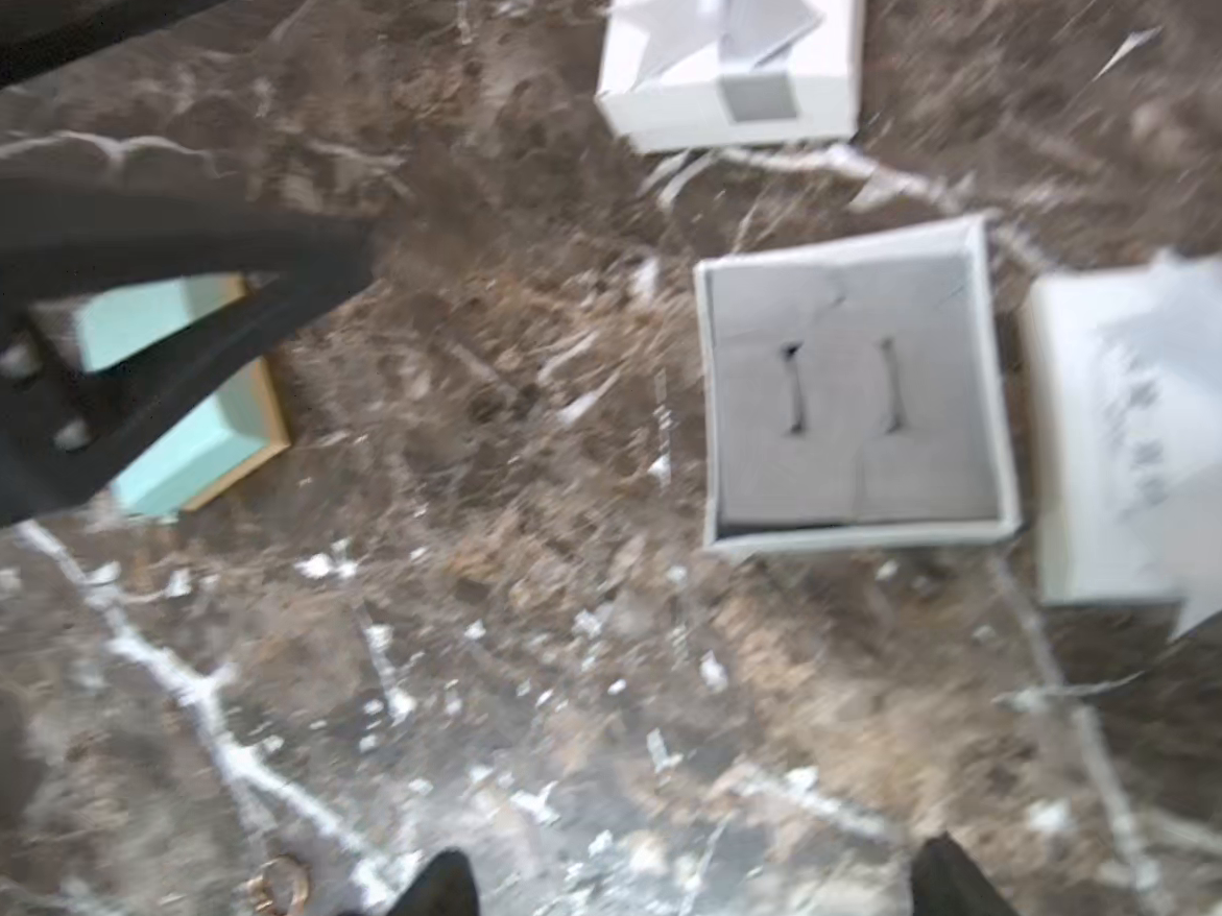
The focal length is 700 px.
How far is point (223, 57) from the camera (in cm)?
30.1
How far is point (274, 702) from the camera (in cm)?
24.4
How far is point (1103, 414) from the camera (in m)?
0.16
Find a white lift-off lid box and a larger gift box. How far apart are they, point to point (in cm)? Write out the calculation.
White lift-off lid box: at (853, 371), depth ≈ 17.3 cm
Larger gift box: at (734, 28), depth ≈ 18.7 cm
Offset in the image plane ≈ 9.2 cm
Depth offset = 18.7 - 17.3 = 1.4 cm
Distance = √(offset in the image plane² + depth offset²) = √(9.2² + 1.4²) = 9.3 cm
